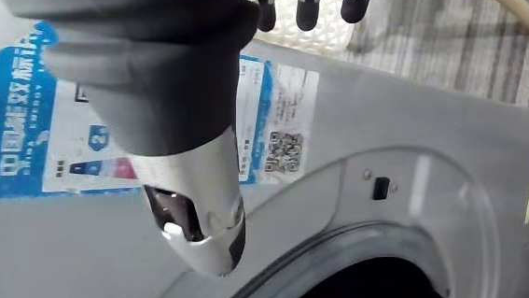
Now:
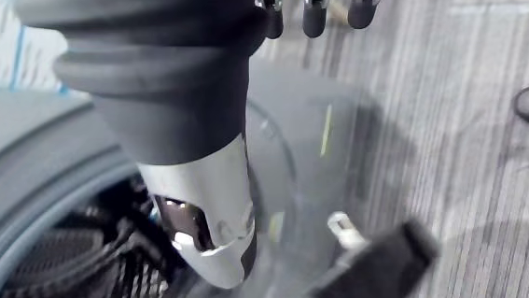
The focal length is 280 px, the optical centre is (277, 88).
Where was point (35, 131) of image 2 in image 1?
hidden
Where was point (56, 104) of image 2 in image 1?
hidden
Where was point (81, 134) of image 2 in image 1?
[260, 233]
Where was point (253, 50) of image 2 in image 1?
on the gripper
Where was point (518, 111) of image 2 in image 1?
out of view
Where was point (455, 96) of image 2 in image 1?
out of view
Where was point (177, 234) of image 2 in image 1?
on the gripper
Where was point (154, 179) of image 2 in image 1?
on the gripper
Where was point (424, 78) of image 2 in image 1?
out of view
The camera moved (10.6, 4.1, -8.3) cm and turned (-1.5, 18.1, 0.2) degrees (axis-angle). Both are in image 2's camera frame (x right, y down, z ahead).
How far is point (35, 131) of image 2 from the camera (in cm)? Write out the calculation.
In image 1: hidden, so can't triangulate
Depth ~ 21.1 cm
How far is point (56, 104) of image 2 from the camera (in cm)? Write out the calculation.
In image 1: hidden, so can't triangulate
Depth ~ 21.9 cm
